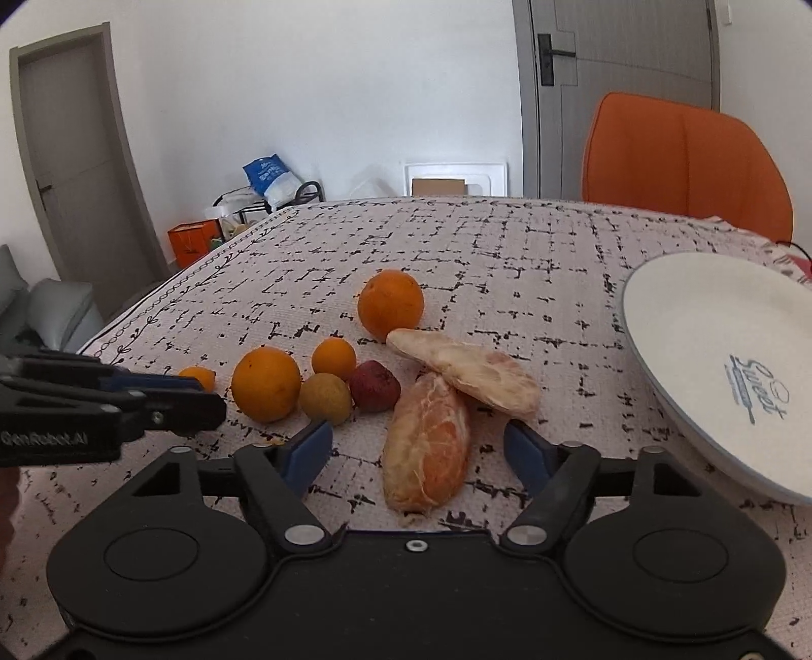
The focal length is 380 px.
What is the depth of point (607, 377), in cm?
18.1
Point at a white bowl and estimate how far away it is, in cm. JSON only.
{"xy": [720, 331], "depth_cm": 18.7}
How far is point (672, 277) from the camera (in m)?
0.20
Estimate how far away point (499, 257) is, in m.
0.30
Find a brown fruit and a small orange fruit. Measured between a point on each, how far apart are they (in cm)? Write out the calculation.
Brown fruit: at (373, 386), depth: about 17.5 cm
Small orange fruit: at (390, 301), depth: about 21.4 cm
Gap across the image: about 4.3 cm
Depth gap = 21.4 - 17.5 = 3.9 cm
Straight-line distance = sqrt(gap across the image^2 + depth gap^2) = sqrt(4.3^2 + 3.9^2) = 5.8 cm
